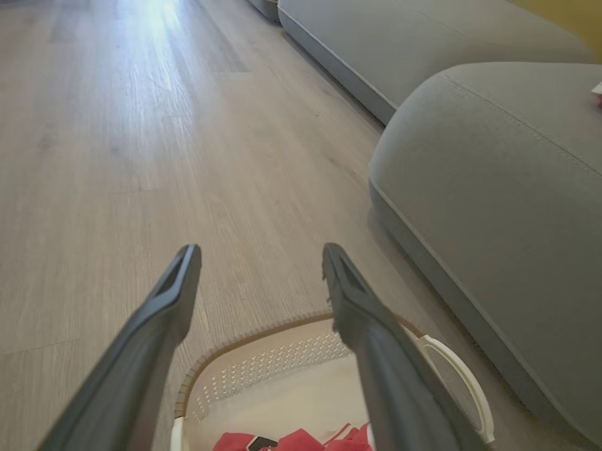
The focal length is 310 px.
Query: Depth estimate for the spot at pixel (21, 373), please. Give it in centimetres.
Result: 37.6 centimetres
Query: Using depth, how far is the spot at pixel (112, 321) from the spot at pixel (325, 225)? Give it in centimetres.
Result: 43.7 centimetres
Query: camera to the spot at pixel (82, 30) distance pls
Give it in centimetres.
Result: 116.3 centimetres
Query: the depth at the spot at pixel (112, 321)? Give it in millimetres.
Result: 448 millimetres
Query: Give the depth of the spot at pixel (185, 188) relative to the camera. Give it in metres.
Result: 0.666 metres
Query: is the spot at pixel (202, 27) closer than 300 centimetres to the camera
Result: Yes
